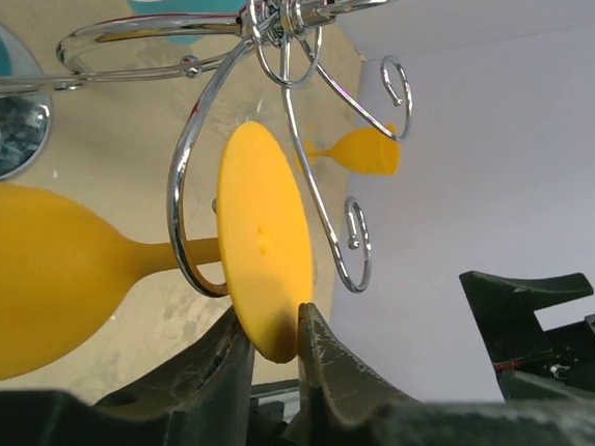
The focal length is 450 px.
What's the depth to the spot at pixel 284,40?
About 7.3in from the camera.
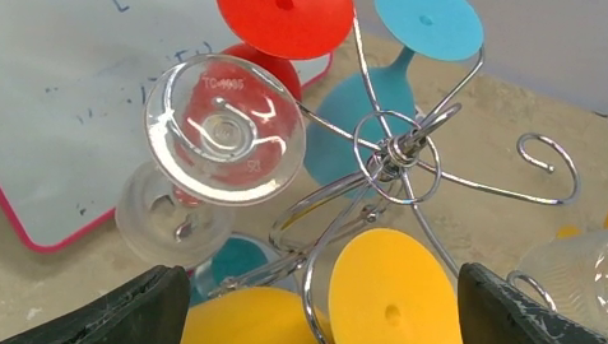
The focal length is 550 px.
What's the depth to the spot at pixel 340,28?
About 11.5in from the camera.
